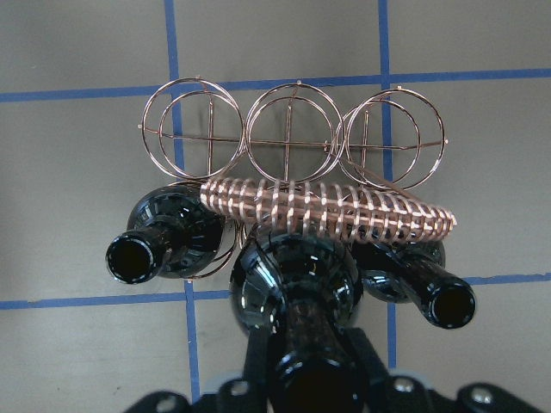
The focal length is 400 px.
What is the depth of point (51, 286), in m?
0.463
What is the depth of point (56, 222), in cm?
45.6
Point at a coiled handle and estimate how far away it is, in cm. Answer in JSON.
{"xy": [345, 211], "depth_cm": 13.6}
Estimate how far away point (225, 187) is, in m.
0.141
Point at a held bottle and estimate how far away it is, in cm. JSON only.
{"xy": [297, 285], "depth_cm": 18.2}
